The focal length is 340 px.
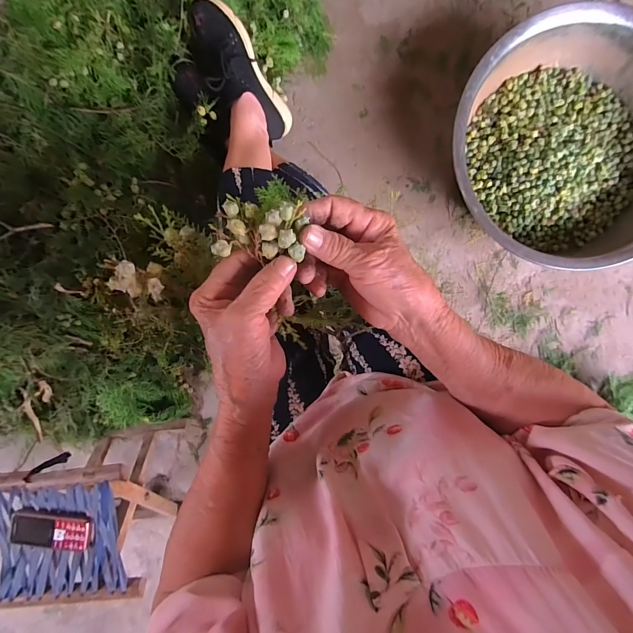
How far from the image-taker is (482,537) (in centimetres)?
19.9

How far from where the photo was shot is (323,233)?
243 mm

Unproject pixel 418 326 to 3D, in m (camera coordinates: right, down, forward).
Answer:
(0.080, 0.009, 0.262)

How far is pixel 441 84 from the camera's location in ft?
2.381

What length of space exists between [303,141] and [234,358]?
669mm

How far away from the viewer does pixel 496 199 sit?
683mm

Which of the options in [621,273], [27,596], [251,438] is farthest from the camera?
[621,273]

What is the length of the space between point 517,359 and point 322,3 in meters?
0.855

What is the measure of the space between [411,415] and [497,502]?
10.7 centimetres

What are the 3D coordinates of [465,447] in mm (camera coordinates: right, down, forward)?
(112, 99, 248)

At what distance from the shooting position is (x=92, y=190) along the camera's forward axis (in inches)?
22.39

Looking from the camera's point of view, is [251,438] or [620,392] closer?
[251,438]

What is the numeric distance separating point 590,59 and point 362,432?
2.770 feet

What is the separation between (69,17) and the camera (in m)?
0.583

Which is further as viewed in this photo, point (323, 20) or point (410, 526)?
point (323, 20)

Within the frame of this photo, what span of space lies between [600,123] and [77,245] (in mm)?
994

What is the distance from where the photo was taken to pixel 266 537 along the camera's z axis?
250mm

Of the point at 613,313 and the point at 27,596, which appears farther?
the point at 613,313

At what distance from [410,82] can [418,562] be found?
85.4 centimetres

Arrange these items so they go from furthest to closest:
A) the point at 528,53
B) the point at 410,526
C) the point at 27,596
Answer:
the point at 528,53 > the point at 27,596 > the point at 410,526

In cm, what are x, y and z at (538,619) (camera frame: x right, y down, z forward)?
(11.1, 15.2, 16.2)

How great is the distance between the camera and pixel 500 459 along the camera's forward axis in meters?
0.243

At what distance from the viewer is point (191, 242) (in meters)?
0.295
